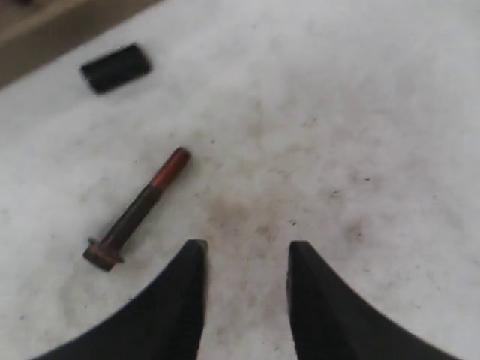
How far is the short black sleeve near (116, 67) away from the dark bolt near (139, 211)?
It's about 7.9 cm.
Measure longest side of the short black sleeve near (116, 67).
3.5 cm end to end.
